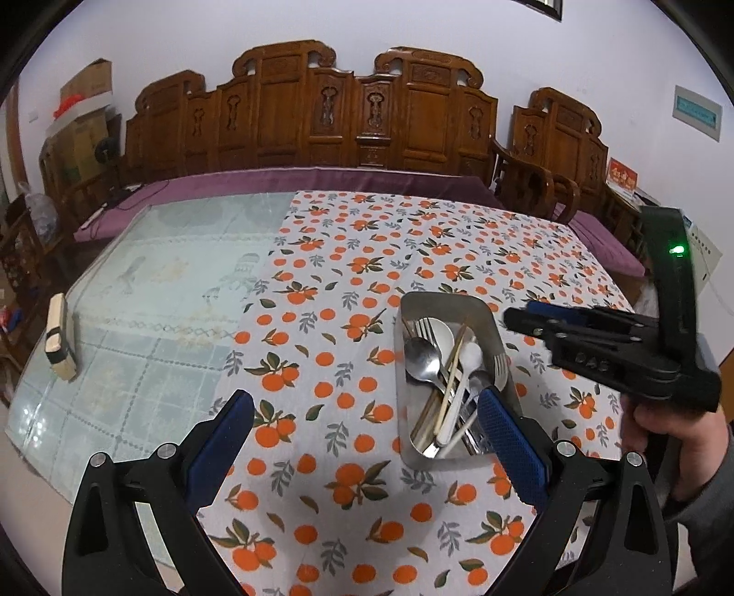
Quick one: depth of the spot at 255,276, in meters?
Roughly 0.445 meters
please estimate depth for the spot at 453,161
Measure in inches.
Roughly 46.5 inches
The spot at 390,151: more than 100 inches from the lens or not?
No
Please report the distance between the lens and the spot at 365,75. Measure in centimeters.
Roughly 97.4 centimeters
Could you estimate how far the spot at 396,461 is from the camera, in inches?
Roughly 10.1 inches
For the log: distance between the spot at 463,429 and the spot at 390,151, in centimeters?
Roughly 126.1 centimeters
